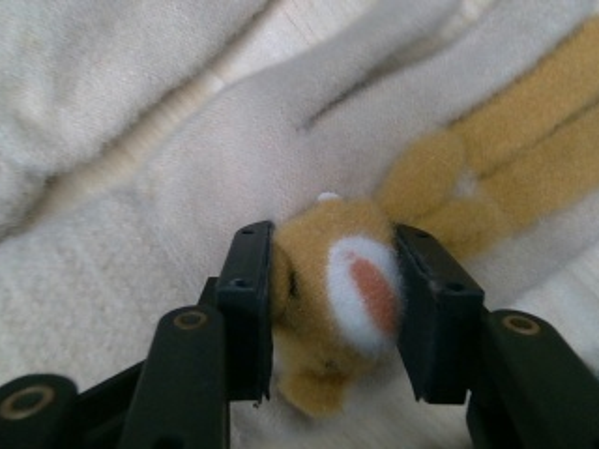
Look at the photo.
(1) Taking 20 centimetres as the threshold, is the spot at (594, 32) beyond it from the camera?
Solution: No
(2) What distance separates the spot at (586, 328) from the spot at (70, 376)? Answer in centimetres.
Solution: 14.8
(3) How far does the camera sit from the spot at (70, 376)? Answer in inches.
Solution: 4.4
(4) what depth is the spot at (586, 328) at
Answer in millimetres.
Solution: 120
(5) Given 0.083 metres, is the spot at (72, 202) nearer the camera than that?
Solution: No
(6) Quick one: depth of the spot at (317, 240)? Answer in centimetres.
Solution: 8.7
